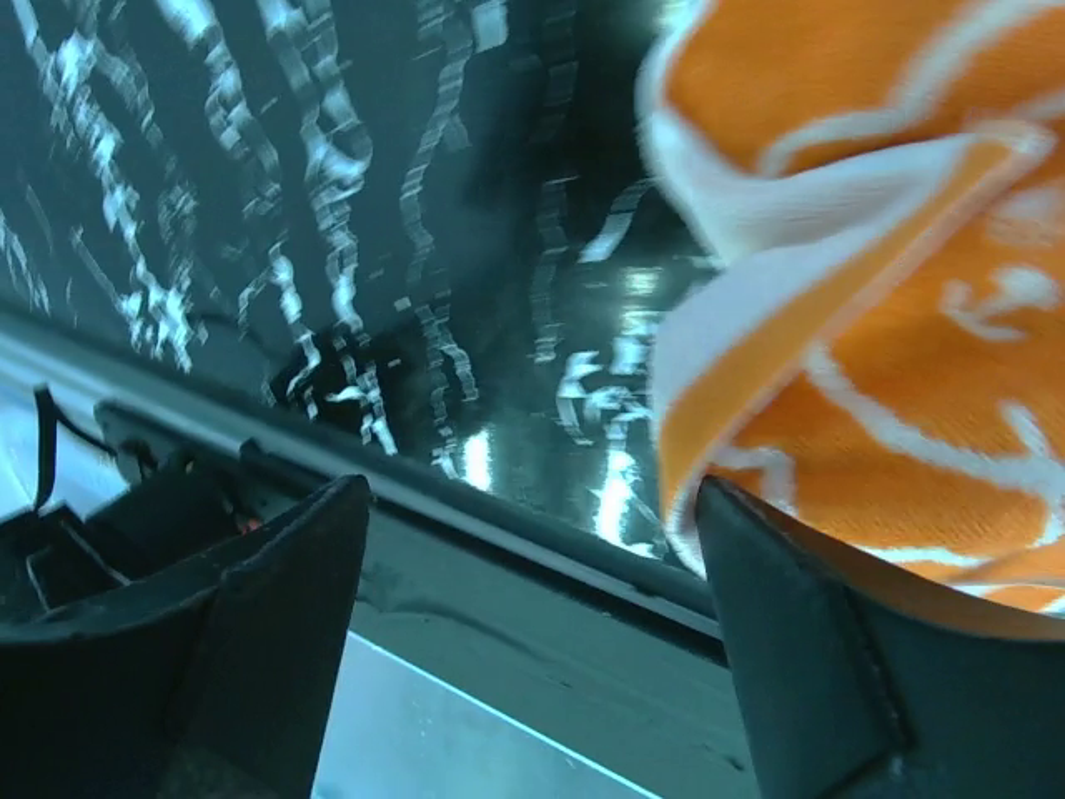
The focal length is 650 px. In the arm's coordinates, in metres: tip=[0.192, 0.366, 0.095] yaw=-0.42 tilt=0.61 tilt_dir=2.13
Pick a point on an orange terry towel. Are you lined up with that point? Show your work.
Orange terry towel: pixel (862, 157)
Going straight down, the gripper lands at: (660, 350)
Gap right in the picture ≈ 0.047 m
Gap up in the picture ≈ 0.066 m
Picture right, in the arm's axes = (cos(yaw), sin(yaw)) = (cos(-0.42), sin(-0.42)) = (0.913, -0.408)
Picture up, in the arm's axes = (-sin(yaw), cos(yaw)) = (0.408, 0.913)
Move = gap right × picture right + gap up × picture up = 0.047 × (0.913, -0.408) + 0.066 × (0.408, 0.913) = (0.070, 0.041) m
New position = tip + move = (0.192, 0.366) + (0.070, 0.041) = (0.262, 0.407) m
Length of the move = √(0.070² + 0.041²) = 0.081 m
Lined up (within 0.02 m)? 0.081 ≥ 0.02, so no
